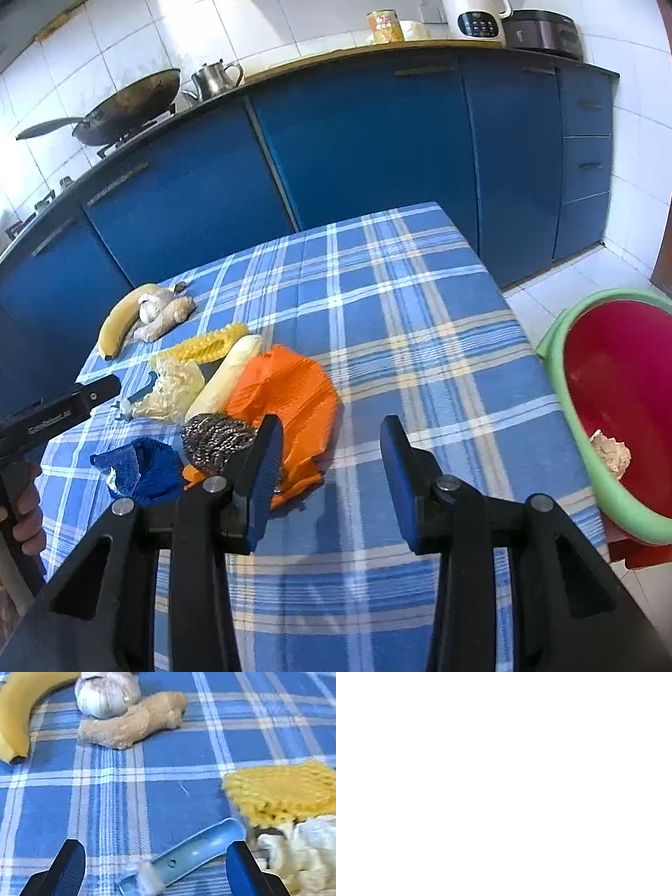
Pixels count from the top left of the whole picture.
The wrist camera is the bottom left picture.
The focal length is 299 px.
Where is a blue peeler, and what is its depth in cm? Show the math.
Pixel: (184, 863)
Edges: (122, 895), (242, 826)
Size in the image = √((242 − 122)² + (895 − 826)²) = 138 px
True size ≈ 7.7 cm
Distance from the camera = focal length × true size / size in the image = 299 × 7.7 / 138 = 16.7 cm
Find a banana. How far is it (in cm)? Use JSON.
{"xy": [19, 704], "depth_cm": 22.3}
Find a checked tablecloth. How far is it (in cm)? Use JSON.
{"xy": [49, 806], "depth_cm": 19.0}
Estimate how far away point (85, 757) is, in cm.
21.9
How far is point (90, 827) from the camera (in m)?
0.181
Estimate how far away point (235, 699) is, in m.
0.271
